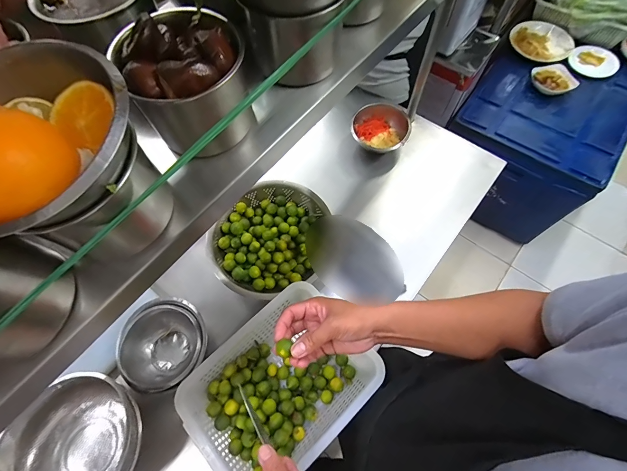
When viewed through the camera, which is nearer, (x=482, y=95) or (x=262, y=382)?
(x=262, y=382)

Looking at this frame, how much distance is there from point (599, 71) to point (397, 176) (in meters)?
1.184

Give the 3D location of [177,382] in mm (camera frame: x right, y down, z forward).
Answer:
(-255, 275, 583)

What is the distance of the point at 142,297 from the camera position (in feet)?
2.258

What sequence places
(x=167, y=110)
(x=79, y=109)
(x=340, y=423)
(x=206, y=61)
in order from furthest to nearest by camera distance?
1. (x=340, y=423)
2. (x=167, y=110)
3. (x=206, y=61)
4. (x=79, y=109)

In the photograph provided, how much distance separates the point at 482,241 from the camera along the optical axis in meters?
1.641

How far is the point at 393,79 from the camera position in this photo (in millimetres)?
888

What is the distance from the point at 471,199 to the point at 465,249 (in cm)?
85.9

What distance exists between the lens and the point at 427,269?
1.088 meters

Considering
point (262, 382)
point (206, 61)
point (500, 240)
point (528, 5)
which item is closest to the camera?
point (206, 61)

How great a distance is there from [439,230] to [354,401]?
649 millimetres

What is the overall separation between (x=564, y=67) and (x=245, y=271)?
1607 mm

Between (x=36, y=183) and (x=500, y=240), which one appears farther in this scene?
(x=500, y=240)

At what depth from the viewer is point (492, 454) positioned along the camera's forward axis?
0.839 ft

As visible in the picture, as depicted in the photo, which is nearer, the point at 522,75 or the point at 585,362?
the point at 585,362

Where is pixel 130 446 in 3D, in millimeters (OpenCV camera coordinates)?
(-301, 346, 512)

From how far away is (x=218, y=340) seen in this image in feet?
2.308

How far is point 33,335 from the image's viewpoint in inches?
10.79

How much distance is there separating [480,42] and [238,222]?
3.902 ft

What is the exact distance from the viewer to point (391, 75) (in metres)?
0.879

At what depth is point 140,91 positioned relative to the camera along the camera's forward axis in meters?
0.269

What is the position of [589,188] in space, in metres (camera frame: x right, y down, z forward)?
(1.046, -0.179, 1.182)

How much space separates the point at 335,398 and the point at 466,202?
2.106 feet
